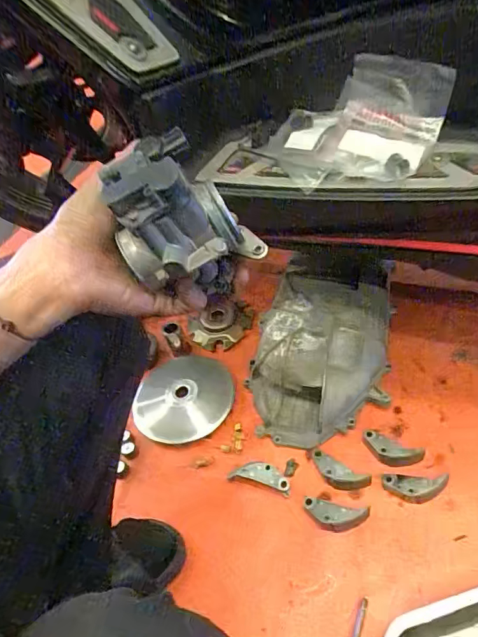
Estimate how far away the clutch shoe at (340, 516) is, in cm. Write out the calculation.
Opposite edges: (303, 504), (368, 517)
Actual size across the view ~ 8.6 cm
Apparent size = sqrt((368 - 303)**2 + (517 - 504)**2) = 66 px
Focal length ~ 440 px
Depth = focal length * actual size / apparent size = 440 * 8.6 / 66 = 57.3 cm
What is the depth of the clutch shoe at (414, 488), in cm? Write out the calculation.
Opposite edges: (381, 483), (447, 484)
Actual size across the view ~ 8.6 cm
Apparent size = sqrt((447 - 381)**2 + (484 - 483)**2) = 66 px
Depth = focal length * actual size / apparent size = 440 * 8.6 / 66 = 57.3 cm
